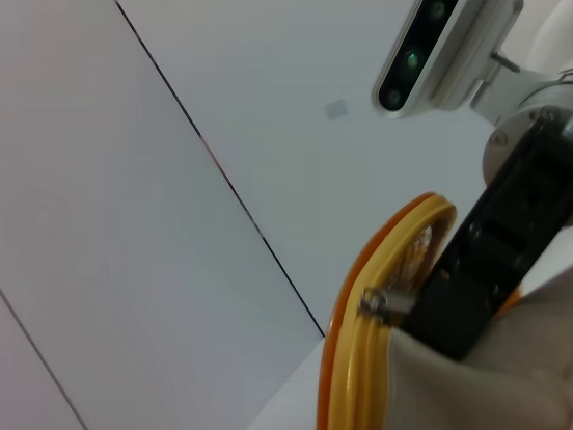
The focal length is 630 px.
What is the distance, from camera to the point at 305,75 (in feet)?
2.633

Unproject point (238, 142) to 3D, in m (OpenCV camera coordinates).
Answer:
(-0.065, -0.098, 0.852)

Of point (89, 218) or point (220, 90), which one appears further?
point (220, 90)

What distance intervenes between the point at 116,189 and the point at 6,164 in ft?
0.418

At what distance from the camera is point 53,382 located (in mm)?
584

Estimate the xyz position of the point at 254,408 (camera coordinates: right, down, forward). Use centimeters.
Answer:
(-3.8, 23.0, 75.4)

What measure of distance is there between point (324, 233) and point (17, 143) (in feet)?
1.311

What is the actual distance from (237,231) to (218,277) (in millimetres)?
86

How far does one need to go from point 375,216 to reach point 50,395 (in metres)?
0.448

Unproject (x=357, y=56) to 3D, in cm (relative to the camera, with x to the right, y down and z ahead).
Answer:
(8.7, -19.5, 78.0)

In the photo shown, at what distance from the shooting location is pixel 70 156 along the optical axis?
27.45 inches

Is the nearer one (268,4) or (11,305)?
(11,305)

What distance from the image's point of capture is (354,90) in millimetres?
792

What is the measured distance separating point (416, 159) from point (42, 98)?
44.8cm

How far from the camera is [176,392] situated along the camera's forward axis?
2.233 ft

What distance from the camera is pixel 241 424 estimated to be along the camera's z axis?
2.395ft

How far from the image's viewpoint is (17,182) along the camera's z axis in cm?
63.7

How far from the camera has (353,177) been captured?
825mm

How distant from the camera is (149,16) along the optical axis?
823 mm

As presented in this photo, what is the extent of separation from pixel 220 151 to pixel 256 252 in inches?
5.84
